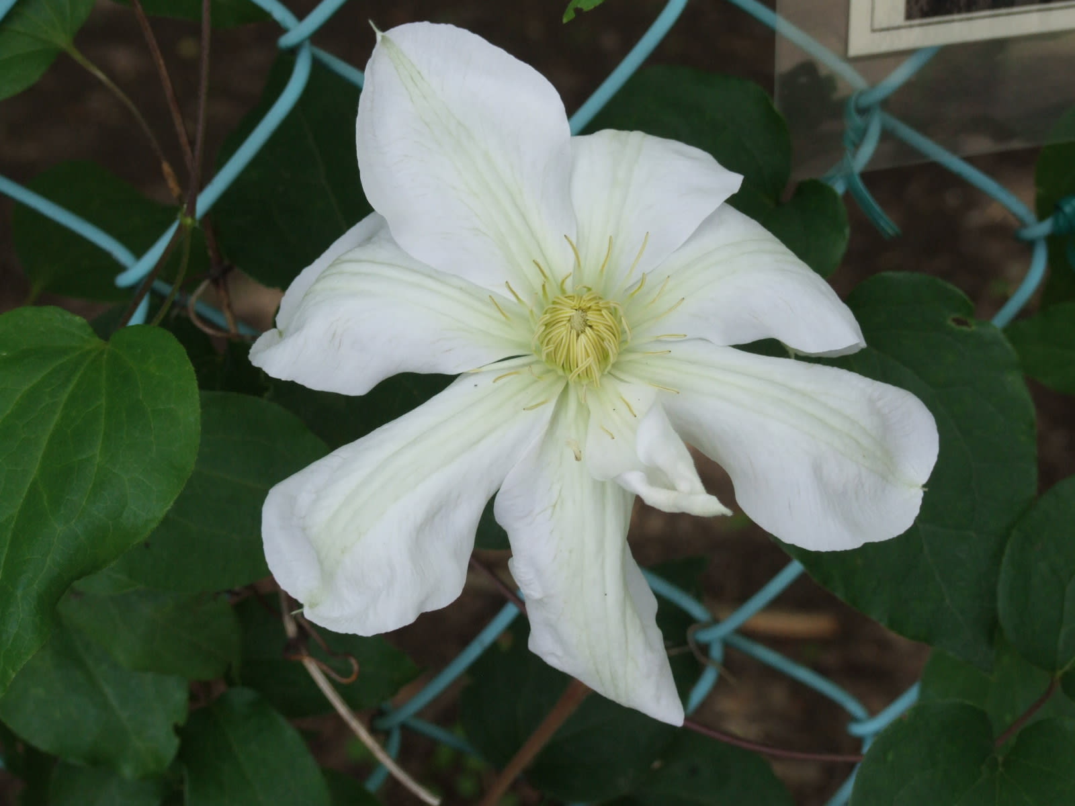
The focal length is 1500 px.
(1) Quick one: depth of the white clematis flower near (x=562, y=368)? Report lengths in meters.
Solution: 0.257 m.
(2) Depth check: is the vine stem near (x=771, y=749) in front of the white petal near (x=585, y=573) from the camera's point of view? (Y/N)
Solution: N.
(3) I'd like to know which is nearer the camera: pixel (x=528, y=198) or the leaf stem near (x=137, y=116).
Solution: Pixel (x=528, y=198).
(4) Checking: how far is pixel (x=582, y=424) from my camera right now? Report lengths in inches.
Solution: 10.1 in.
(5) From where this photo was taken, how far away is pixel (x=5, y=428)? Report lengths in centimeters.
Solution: 25.3 cm.
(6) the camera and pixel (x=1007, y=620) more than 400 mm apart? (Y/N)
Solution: N.
